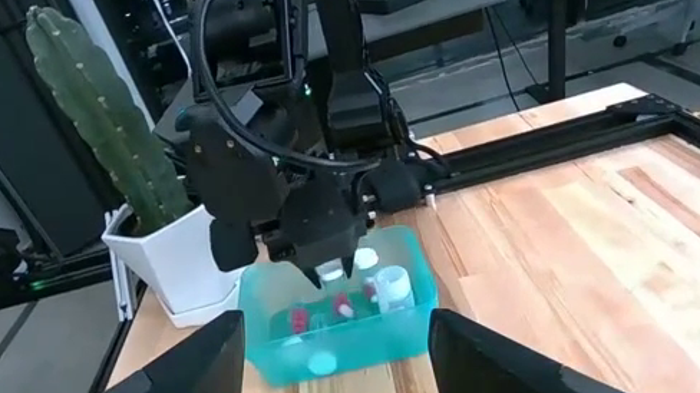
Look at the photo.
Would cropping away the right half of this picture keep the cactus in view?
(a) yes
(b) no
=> (a) yes
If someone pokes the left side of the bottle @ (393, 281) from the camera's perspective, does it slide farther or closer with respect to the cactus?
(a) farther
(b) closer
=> (a) farther
